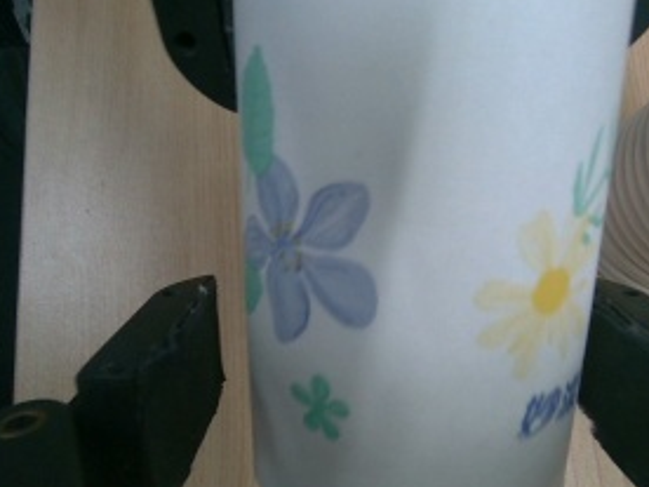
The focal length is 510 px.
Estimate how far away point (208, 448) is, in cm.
17.5
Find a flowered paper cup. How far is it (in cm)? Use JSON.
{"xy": [429, 104], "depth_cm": 5.1}
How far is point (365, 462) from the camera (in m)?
0.069
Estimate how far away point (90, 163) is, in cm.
19.4
